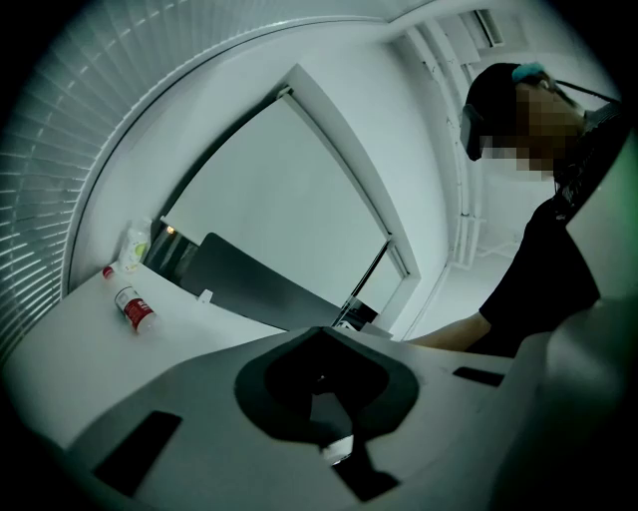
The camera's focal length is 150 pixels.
Prompt: Which of these two is further from the camera: pixel (446, 294), pixel (424, 226)?
Response: Pixel (446, 294).

Prompt: Where along the depth axis is pixel (352, 295), counting from the camera (cm)?
Response: 127.0 centimetres.

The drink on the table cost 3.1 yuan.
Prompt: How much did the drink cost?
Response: 3.1 yuan

Prompt: Need the farther of pixel (448, 212) and the dark panel located at (248, 285) from the camera.
Response: Pixel (448, 212).

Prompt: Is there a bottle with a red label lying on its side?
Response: Yes, a clear bottle with a red label is lying on the white table.

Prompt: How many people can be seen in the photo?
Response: There is one person in view.

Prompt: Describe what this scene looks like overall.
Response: This is a dim, fisheye view of a white room with slatted blinds on the left and a large pale panel in the middle. A white table on the left holds a bottle and a whitish package, with a dark grey panel behind. Someone in dark clothes and a cap is on the right, and part of the gripper fills the bottom of the view.

